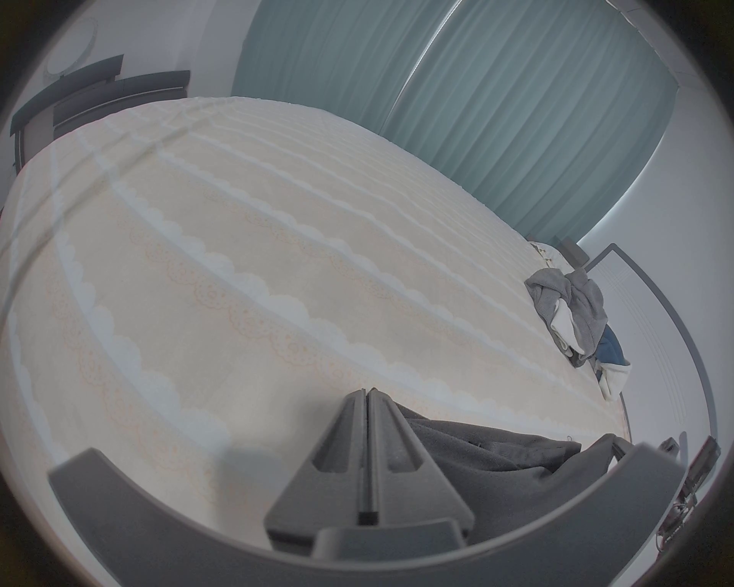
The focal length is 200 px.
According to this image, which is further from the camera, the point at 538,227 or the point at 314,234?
the point at 538,227

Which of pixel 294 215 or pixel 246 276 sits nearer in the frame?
pixel 246 276

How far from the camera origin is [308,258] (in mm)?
147

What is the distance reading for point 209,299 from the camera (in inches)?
3.74

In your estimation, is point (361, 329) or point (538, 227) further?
point (538, 227)

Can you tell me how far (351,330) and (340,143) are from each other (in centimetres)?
50.6

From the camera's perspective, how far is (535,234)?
1190 mm

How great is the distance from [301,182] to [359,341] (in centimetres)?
20.1

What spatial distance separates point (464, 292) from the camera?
0.713ft

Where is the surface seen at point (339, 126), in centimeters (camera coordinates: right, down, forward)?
(-10.3, -65.0, 62.7)

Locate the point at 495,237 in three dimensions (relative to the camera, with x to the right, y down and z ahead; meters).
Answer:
(0.386, -0.168, 0.516)

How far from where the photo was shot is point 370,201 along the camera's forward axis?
0.257 metres

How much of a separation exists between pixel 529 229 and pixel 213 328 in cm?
178.4

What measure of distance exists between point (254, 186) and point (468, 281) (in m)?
0.275

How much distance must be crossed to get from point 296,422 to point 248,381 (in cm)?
3.0

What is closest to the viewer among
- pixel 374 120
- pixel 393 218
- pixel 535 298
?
pixel 393 218

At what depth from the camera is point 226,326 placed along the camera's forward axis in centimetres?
9.2

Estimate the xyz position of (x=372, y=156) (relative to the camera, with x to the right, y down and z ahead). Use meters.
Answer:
(0.017, -0.358, 0.455)

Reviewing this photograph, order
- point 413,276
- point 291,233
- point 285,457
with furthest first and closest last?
point 413,276, point 291,233, point 285,457

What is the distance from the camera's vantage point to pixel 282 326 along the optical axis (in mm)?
107

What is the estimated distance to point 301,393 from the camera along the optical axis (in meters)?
0.090

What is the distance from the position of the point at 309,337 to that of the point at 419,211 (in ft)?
0.969

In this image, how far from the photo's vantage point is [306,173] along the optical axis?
236 millimetres
